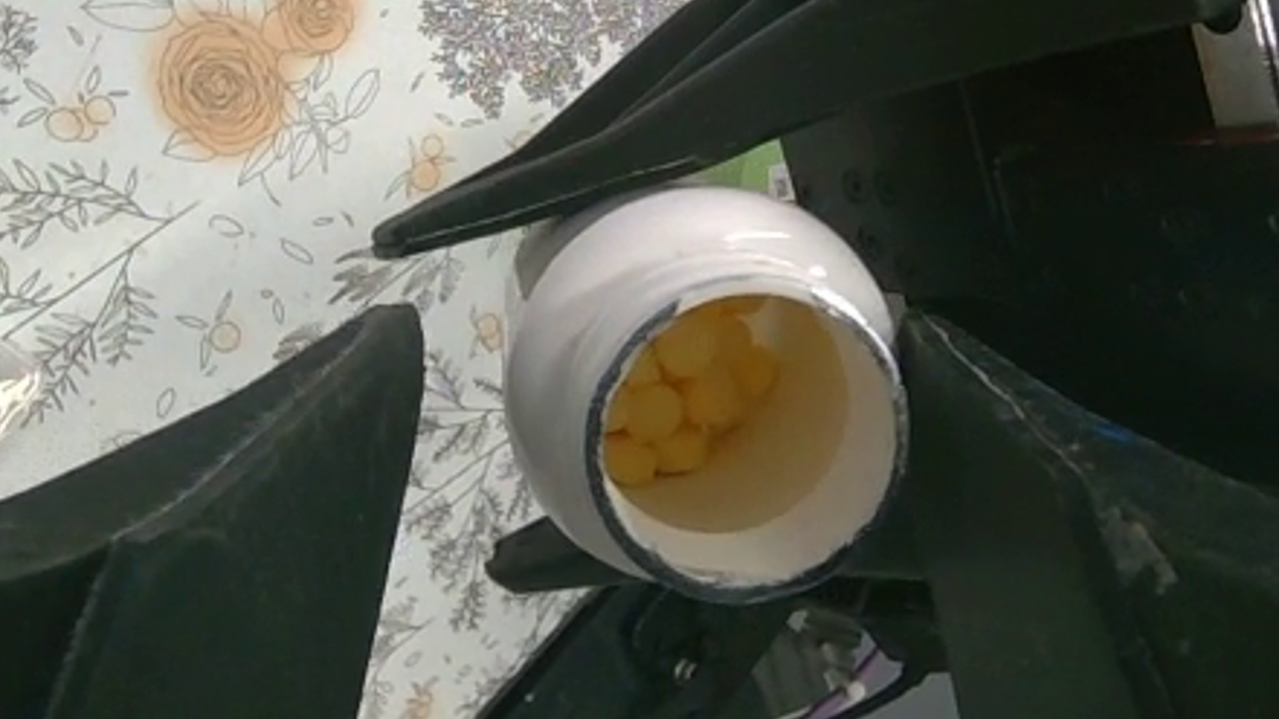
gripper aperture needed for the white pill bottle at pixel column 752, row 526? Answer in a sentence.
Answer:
The physical width of the white pill bottle at pixel column 752, row 526 comes out to 4.3 cm.
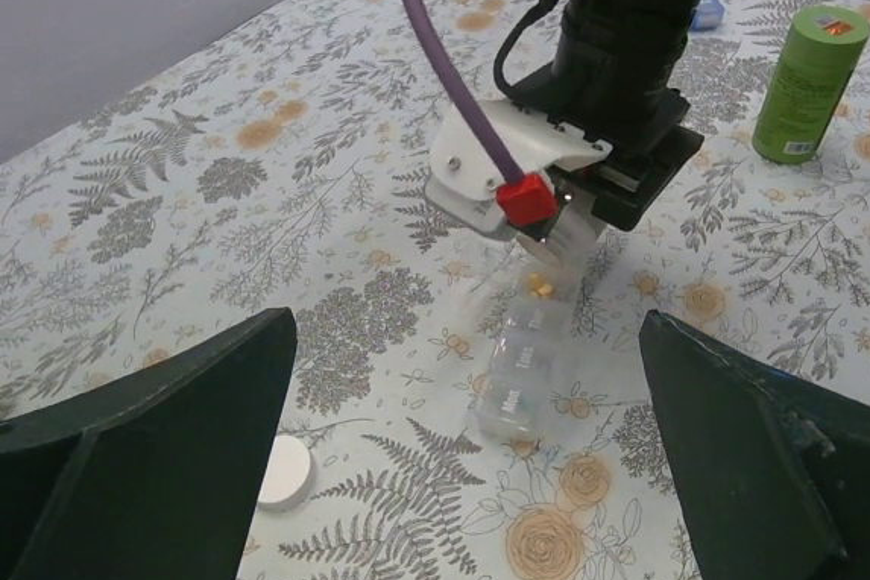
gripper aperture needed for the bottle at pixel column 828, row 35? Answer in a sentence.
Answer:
The physical width of the bottle at pixel column 828, row 35 comes out to 4.8 cm.
